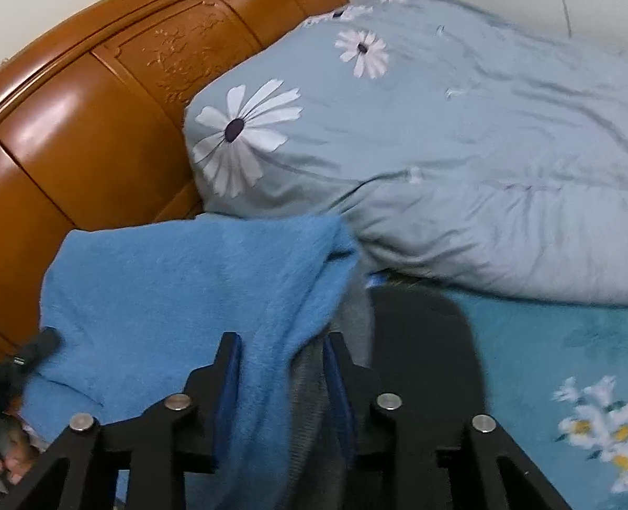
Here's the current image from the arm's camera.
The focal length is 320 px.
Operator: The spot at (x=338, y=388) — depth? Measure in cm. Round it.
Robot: 9 centimeters
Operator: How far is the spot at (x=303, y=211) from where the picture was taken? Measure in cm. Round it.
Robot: 45 centimeters
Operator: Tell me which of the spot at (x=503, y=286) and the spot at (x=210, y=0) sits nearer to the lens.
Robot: The spot at (x=503, y=286)
